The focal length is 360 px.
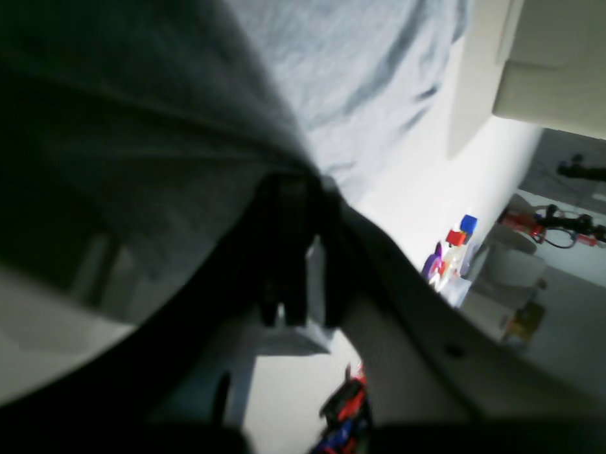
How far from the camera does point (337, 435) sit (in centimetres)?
63.5

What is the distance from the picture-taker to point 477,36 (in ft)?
1.60

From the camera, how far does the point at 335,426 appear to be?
633 millimetres

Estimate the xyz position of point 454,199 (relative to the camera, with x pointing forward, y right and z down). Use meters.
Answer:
(0.723, 0.311, -0.057)

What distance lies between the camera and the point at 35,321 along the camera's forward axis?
169 mm

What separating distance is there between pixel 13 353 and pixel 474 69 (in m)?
0.61

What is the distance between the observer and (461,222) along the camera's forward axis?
85.2 centimetres

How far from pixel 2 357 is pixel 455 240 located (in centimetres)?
79.5

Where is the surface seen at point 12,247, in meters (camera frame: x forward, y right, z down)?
(0.141, -0.114, 0.008)

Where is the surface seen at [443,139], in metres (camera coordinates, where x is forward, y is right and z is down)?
(0.531, 0.213, -0.132)

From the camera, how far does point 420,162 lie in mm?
492

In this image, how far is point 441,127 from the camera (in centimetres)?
50.3

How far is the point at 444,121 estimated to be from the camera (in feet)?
1.66

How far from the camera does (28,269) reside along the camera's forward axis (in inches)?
5.89
